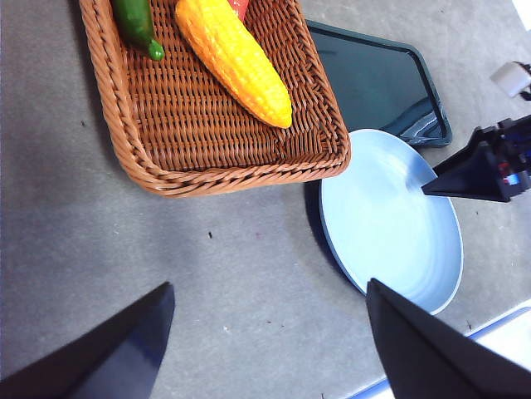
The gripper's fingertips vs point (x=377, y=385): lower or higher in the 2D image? The gripper's fingertips are higher in the 2D image.
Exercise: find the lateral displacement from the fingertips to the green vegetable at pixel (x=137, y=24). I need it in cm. Around 10.2 cm to the left.
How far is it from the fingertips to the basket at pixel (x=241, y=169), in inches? Close to 5.8 in.
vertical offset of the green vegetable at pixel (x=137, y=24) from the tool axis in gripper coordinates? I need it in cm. Move the gripper 9.5 cm up.
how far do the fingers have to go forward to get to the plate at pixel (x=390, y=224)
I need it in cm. 27.6 cm or so.
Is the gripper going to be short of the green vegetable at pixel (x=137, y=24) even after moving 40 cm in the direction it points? no
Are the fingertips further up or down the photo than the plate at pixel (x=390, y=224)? In the photo, the fingertips appear further down.
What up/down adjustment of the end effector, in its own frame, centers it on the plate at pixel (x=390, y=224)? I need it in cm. It's 10.1 cm down.
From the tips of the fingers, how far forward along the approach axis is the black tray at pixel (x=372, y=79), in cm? Something like 41.3 cm.
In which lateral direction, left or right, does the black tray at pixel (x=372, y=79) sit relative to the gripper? The answer is right.
